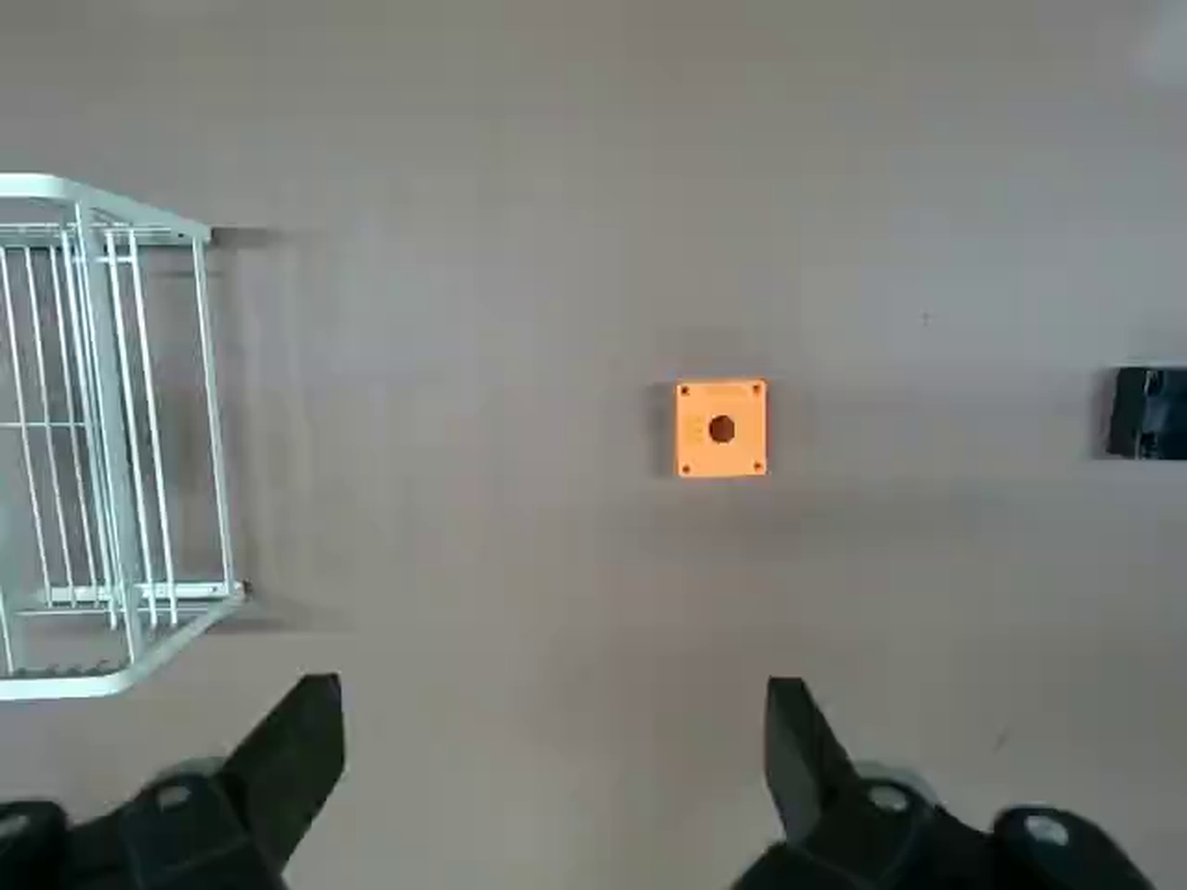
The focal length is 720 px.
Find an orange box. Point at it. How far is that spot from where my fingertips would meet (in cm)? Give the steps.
Where the fingertips would meet: at (558, 688), depth ≈ 15.6 cm
Orange box: at (718, 412), depth ≈ 57.7 cm
Forward = object depth - fingertip depth = 57.7 - 15.6 = 42.1 cm
Right of the fingertips ≈ 10.6 cm
Down from the fingertips ≈ -8.5 cm
Straight-line distance = √(forward² + right² + down²) = √(42.1² + 10.6² + (-8.5)²) = 44.2 cm
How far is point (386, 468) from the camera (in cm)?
60.9
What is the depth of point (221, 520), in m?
0.607
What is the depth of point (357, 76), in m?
0.566
